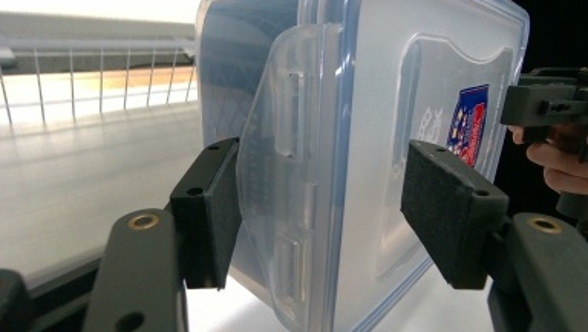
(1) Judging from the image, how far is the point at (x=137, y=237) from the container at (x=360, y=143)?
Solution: 2.6 inches
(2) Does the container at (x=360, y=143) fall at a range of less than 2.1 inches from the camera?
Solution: no
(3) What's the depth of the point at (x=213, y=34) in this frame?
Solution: 4.7 inches
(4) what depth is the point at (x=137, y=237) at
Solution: 2.6 inches
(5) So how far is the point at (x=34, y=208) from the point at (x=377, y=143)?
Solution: 11.2 inches
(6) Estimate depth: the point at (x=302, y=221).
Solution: 3.9 inches
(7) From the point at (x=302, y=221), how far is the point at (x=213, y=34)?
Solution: 2.9 inches
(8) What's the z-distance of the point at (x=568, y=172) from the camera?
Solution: 10.0 inches
